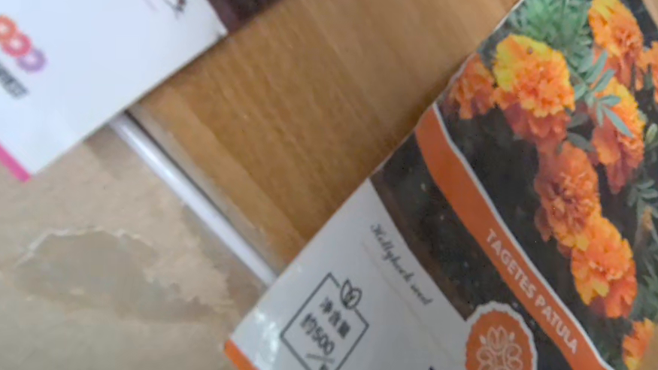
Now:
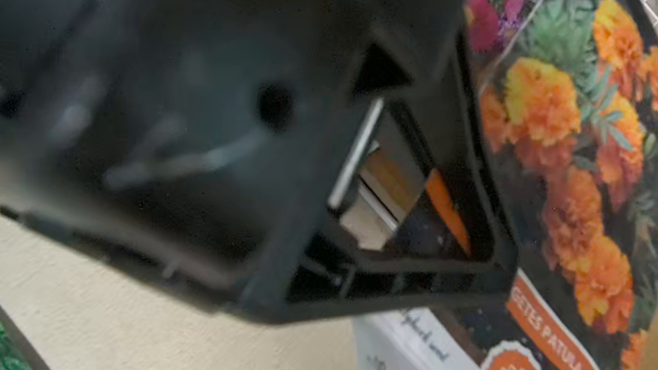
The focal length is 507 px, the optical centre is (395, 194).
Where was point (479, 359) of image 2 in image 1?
moved
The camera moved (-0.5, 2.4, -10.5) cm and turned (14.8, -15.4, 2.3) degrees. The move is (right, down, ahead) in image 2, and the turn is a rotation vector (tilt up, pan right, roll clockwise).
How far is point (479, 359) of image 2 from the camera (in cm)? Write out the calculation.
In image 1: it moved, so can't triangulate
Estimated depth ≈ 11.8 cm
